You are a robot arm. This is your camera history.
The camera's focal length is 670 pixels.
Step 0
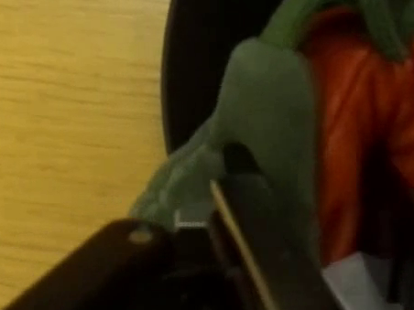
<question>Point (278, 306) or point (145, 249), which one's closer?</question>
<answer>point (278, 306)</answer>
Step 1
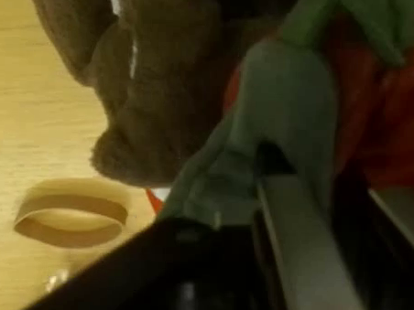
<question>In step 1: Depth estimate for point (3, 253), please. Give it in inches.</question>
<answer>14.3 inches</answer>
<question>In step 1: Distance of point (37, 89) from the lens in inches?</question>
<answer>12.1 inches</answer>
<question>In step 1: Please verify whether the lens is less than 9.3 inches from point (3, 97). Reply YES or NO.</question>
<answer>NO</answer>
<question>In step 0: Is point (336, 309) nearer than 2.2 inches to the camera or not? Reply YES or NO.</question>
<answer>NO</answer>
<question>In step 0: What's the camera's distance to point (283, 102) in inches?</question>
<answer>5.3 inches</answer>
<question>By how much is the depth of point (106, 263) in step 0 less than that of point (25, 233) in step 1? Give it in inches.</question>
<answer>9.1 inches</answer>
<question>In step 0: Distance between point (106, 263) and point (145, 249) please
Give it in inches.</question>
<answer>0.3 inches</answer>
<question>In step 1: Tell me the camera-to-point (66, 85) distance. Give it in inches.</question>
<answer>12.0 inches</answer>
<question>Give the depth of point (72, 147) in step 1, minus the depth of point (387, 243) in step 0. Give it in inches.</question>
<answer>6.9 inches</answer>
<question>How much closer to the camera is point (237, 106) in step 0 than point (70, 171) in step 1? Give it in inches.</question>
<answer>7.5 inches</answer>
